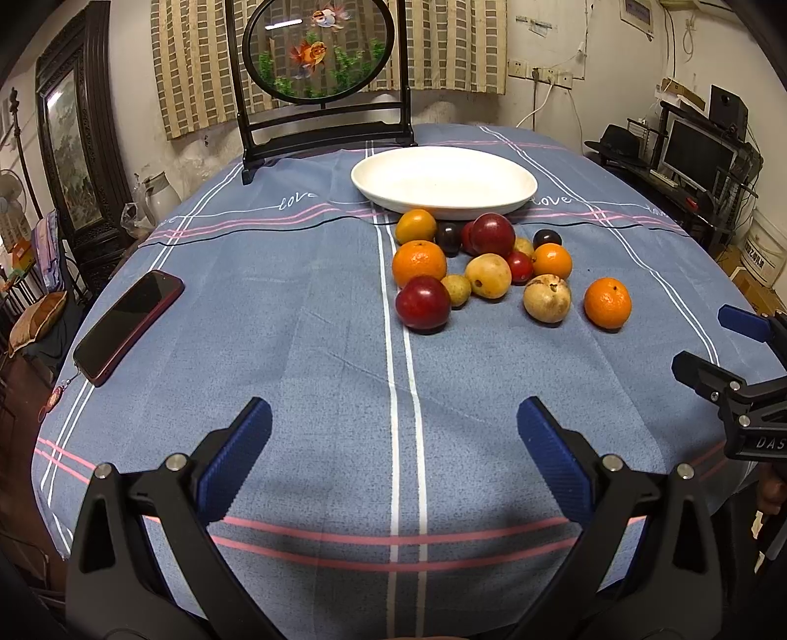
[request] At what distance from the camera does the framed goldfish screen appear?
[reply] Estimated at 44.8 centimeters.
[request] For a 5 centimeters opening, is the red plum narrow enough? Answer yes or no.
[reply] Yes
[request] The framed goldfish screen seen at (319, 74) to the yellow-brown apple seen at (547, 298), how far?
[reply] Around 58.0 centimeters.
[request] Could you figure out which of the empty white plate and the yellow-brown apple is farther away?
[reply] The empty white plate is further.
[request] What's the spatial distance between the empty white plate seen at (442, 182) and the orange seen at (607, 302)?
[reply] My estimate is 29.8 centimeters.
